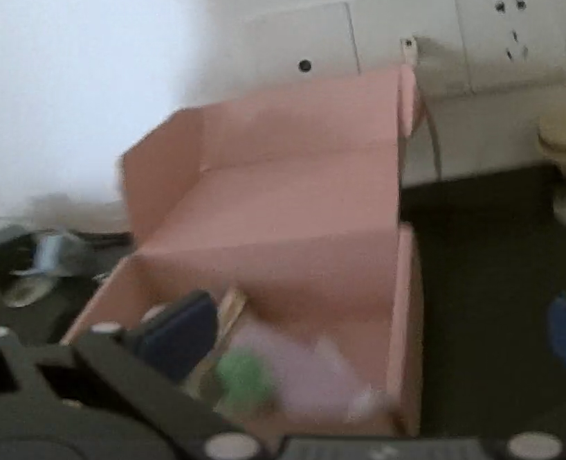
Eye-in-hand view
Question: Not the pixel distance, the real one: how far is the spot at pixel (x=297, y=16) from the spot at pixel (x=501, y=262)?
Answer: 23.9 cm.

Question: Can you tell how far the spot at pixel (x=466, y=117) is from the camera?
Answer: 38.2 cm.

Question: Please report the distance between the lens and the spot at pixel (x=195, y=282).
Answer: 29.5 cm.

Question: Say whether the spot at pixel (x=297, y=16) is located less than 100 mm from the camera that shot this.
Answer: No.

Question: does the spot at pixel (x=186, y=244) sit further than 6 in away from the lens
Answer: Yes.

